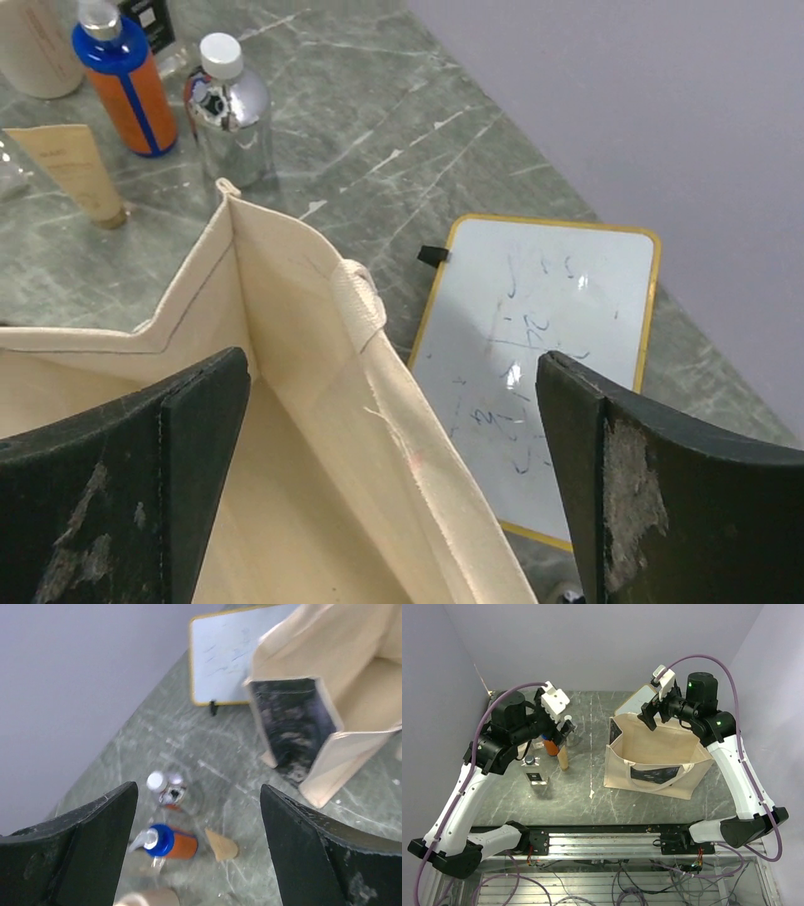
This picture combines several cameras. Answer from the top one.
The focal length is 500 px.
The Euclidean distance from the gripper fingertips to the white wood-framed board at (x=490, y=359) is 333 millimetres.
